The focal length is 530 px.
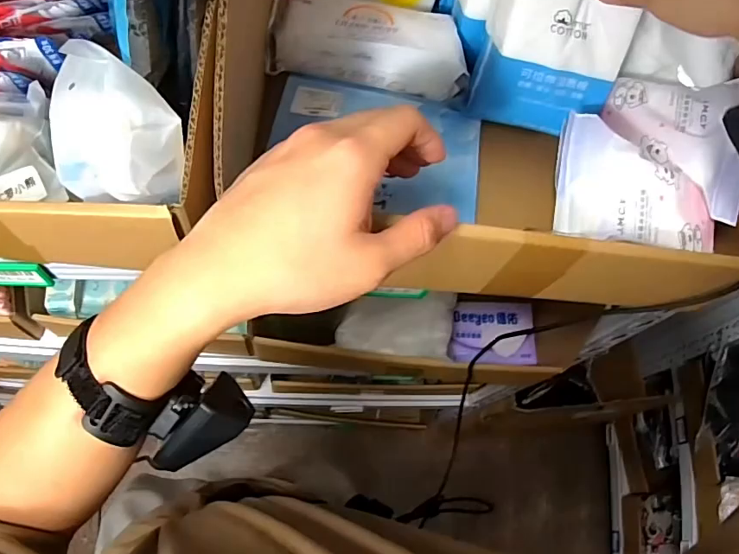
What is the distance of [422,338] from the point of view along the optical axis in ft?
2.155

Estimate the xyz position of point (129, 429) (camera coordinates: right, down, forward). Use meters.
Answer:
(-0.124, 0.077, 0.246)

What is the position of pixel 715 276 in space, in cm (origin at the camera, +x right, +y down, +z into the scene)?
(26.3, -0.5, 34.4)

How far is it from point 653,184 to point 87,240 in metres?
0.397

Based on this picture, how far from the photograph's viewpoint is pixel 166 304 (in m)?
0.223

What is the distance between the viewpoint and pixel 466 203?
406mm

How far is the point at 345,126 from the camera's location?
9.74 inches

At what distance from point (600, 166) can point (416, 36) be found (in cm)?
18.3

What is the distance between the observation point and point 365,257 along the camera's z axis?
0.242m

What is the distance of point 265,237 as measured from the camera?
0.750 ft

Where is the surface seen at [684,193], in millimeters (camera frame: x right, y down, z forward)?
(241, -68, 355)

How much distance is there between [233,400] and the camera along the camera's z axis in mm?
276

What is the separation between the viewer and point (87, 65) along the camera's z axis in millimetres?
275

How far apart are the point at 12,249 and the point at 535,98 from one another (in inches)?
16.77

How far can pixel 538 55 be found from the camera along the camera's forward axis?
1.226ft
